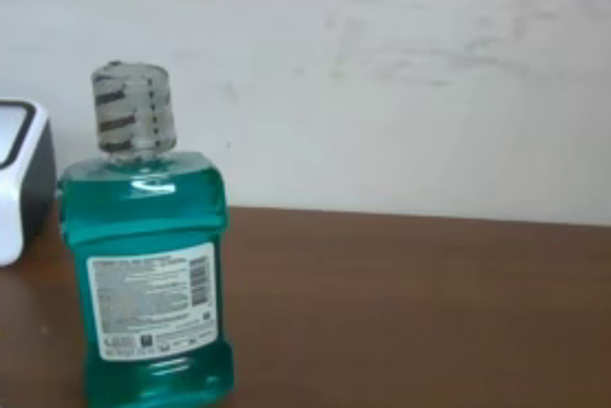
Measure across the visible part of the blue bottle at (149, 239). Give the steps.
Real span ≈ 6.8 cm
Edge pixels: (67, 243), (219, 236)
Span in the image = sqrt((219 - 67)^2 + (243 - 236)^2) = 152 px
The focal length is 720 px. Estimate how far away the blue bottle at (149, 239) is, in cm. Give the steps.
Depth = focal length * real span / span in the image = 720 * 6.8 / 152 = 32.2 cm
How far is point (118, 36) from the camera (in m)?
0.56
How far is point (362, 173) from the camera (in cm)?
62.3
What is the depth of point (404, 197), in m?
0.63
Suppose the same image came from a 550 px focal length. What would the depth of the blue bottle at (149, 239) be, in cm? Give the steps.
Depth = focal length * real span / span in the image = 550 * 6.8 / 152 = 24.6 cm
